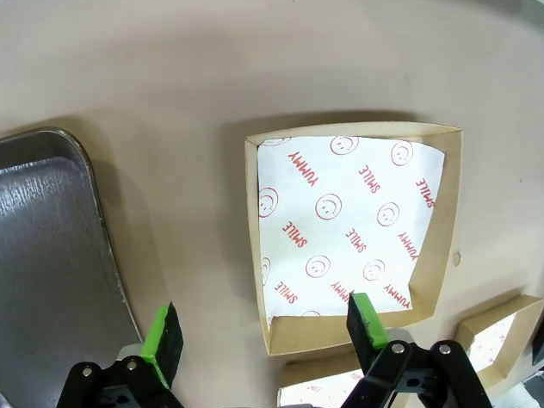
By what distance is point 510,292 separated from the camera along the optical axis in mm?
279

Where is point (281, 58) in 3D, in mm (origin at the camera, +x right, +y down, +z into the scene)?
(6, -86, 171)

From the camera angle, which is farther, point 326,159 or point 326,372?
point 326,372

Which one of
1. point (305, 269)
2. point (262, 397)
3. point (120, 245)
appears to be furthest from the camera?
point (262, 397)

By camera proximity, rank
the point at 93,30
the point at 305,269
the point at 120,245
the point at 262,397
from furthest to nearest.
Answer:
the point at 262,397
the point at 305,269
the point at 120,245
the point at 93,30

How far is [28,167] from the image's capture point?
160 millimetres

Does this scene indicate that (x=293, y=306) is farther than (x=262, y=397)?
No

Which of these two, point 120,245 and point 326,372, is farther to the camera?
point 326,372

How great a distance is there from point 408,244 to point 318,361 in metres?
0.125

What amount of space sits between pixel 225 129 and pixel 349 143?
7.6 centimetres

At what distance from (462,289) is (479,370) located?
19.3cm

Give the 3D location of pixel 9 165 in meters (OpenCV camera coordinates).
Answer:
(-0.176, -0.027, 0.156)

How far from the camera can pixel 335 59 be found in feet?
0.577

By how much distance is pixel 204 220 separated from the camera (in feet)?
0.638

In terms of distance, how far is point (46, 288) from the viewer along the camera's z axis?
18.7 cm

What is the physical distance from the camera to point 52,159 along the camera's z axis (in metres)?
0.161

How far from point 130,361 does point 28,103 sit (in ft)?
0.567

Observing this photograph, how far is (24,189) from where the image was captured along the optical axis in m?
0.164

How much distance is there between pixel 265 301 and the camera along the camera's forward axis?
215mm

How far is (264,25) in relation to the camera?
0.163 meters

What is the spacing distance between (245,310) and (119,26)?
0.687ft

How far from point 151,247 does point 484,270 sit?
29.9 cm

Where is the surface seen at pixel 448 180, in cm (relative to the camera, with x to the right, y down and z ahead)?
(11.8, -1.6, 18.7)
